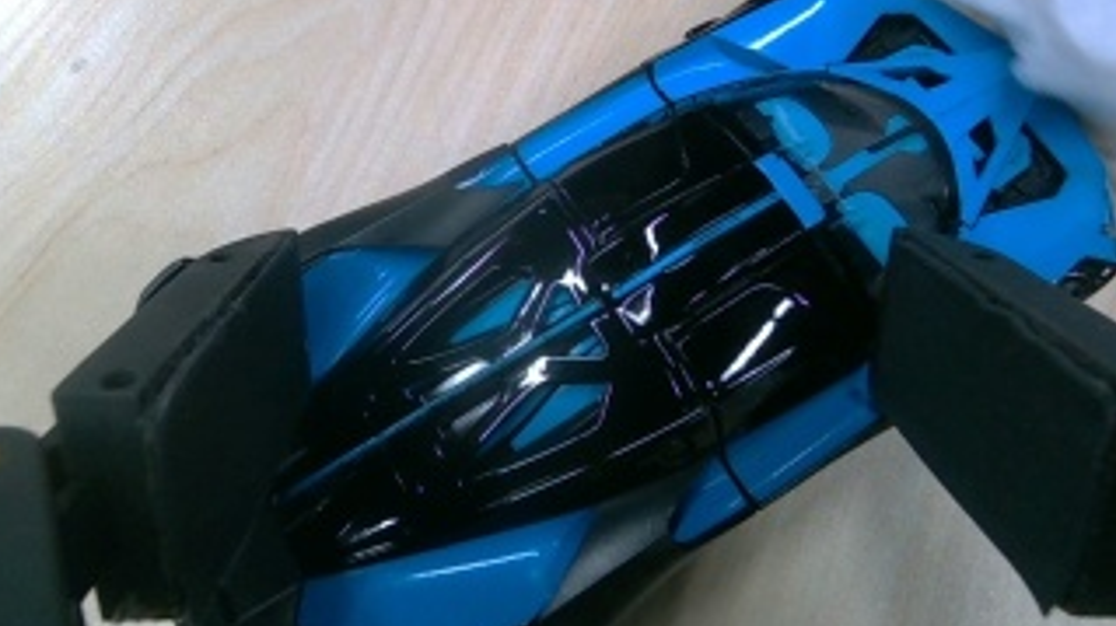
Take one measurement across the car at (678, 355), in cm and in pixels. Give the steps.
True size ≈ 6.1 cm
Endpoints: (554, 123), (759, 505)
Size in the image = √((759 - 554)² + (505 - 123)²) = 434 px
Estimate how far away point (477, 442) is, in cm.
9.4
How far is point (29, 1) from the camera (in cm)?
15.8
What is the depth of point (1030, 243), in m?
0.11
